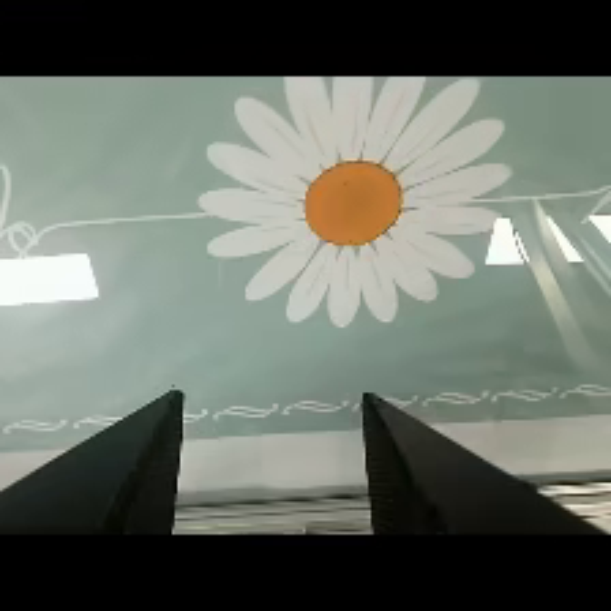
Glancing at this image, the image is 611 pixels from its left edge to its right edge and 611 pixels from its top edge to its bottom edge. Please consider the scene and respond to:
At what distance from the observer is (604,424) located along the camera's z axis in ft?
1.135

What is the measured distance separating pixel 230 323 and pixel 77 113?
0.108m

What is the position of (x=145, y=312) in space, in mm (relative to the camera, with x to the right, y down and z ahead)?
(-60, -2, 286)

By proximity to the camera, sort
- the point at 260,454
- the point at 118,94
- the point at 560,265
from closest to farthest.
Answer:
the point at 118,94, the point at 560,265, the point at 260,454

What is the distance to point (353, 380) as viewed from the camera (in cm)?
31.8

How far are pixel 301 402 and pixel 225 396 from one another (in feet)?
0.124

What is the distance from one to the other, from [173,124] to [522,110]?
4.97 inches

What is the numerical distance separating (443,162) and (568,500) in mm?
243

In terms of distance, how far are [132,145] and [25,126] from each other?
0.122 ft

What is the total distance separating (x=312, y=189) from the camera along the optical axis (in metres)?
0.253

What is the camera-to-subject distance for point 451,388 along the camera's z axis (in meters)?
0.324

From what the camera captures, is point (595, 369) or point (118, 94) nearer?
point (118, 94)

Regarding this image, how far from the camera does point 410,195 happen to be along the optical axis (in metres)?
0.256

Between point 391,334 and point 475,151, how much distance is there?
0.301 feet

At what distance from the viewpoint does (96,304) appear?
11.11 inches

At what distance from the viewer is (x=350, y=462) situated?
356 millimetres

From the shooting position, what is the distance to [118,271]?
0.273 metres

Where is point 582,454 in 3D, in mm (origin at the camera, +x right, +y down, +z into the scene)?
(164, 76, 361)

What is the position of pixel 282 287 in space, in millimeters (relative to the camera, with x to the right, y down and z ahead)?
(-1, -12, 281)

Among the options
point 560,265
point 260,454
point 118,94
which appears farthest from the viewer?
point 260,454

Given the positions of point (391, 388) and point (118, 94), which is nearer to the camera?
point (118, 94)

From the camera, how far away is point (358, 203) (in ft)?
0.845

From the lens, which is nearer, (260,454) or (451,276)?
(451,276)
